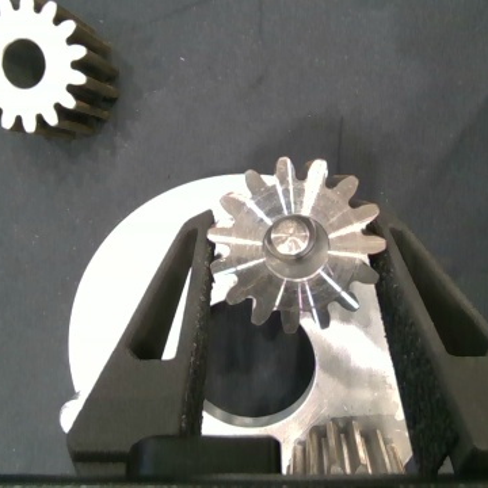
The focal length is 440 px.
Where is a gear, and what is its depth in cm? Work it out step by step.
Location: (292, 241)
Opposite edges: (283, 157), (307, 313)
Size in the image = sqrt((307 - 283)**2 + (313 - 157)**2) = 158 px
Real size ~ 3.8 cm
Depth = focal length * real size / size in the image = 440 * 3.8 / 158 = 10.6 cm
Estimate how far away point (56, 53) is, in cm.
13.5
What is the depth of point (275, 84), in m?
0.15
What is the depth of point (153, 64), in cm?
15.8
